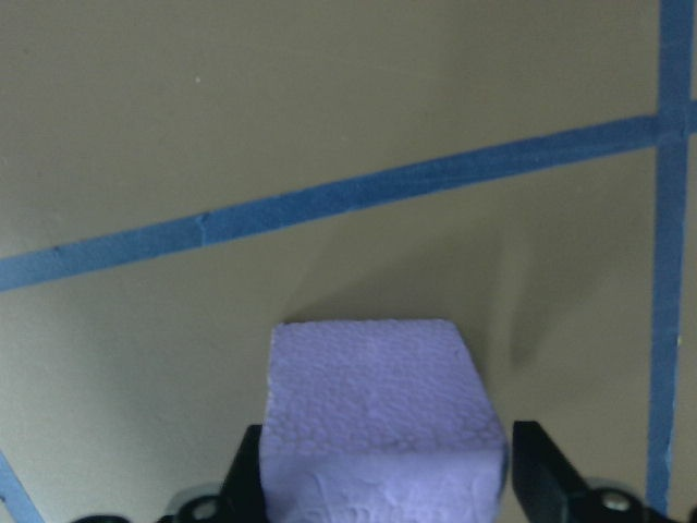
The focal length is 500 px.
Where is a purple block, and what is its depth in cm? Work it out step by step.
Position in the image: (381, 409)
Edges: (265, 421), (499, 421)
Span in the image = 499 - 265 = 234 px
Actual span ~ 5.6 cm
Depth = focal length * actual span / span in the image = 500 * 5.6 / 234 = 12.0 cm
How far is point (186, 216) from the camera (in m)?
0.150
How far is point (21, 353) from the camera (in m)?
0.164
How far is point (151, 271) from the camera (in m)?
0.156
